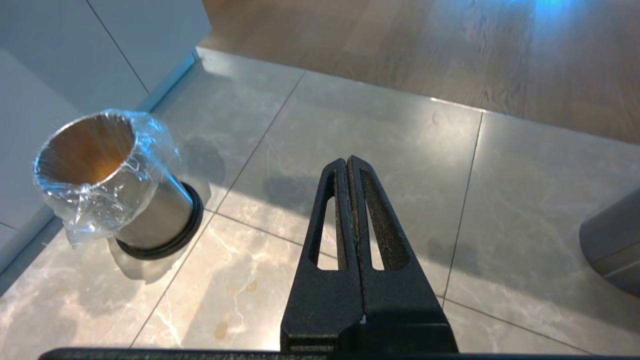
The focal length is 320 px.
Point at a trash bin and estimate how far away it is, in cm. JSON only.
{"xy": [112, 189], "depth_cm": 53.7}
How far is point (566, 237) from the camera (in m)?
0.696
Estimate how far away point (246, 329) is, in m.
0.644
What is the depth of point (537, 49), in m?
1.022
